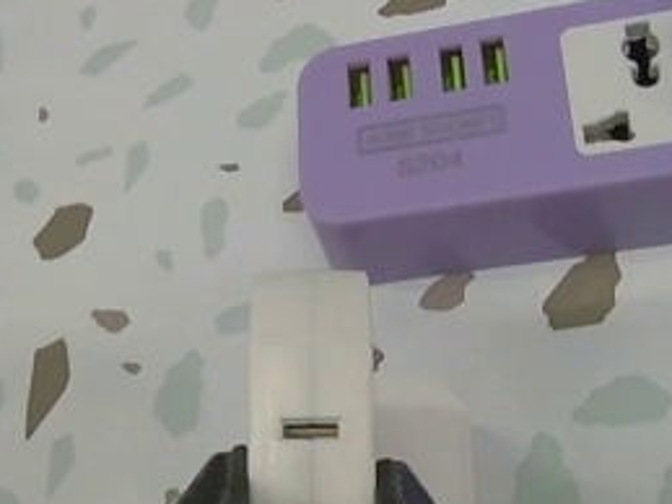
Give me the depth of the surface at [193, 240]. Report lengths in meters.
It's roughly 0.269 meters from the lens.

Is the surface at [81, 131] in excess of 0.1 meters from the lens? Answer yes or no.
Yes

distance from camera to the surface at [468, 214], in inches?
The depth is 8.8 inches.

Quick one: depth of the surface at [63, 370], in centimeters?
It's 25.9 centimeters away.

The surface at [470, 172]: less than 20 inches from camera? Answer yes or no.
Yes

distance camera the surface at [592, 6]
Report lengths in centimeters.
Approximately 23.7 centimeters.

